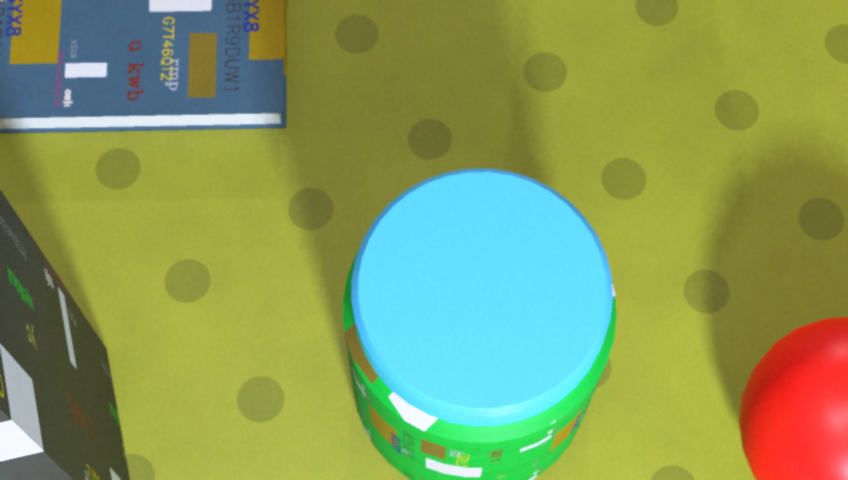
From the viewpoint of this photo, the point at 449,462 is 19.0 in away.
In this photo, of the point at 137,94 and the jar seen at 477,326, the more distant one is the point at 137,94.
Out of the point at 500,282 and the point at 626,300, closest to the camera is the point at 500,282.
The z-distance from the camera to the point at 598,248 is 17.8 in.
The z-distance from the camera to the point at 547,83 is 23.2 in.
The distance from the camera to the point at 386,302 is 17.6 in.
